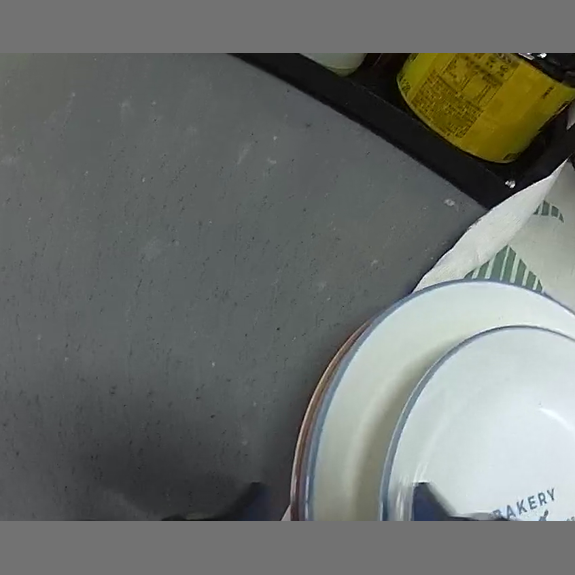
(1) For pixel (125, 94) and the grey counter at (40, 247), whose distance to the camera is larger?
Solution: pixel (125, 94)
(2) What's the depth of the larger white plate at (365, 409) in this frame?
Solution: 163mm
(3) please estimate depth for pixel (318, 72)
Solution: 293mm
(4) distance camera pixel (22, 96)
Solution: 245mm
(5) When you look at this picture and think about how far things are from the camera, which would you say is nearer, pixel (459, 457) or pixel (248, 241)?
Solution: pixel (459, 457)
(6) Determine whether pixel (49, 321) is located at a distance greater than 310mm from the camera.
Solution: nope
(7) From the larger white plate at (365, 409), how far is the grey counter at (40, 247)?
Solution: 155mm
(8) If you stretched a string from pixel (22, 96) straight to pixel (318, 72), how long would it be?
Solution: 174mm
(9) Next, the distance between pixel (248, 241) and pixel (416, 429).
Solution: 119mm
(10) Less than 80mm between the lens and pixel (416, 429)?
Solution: nope
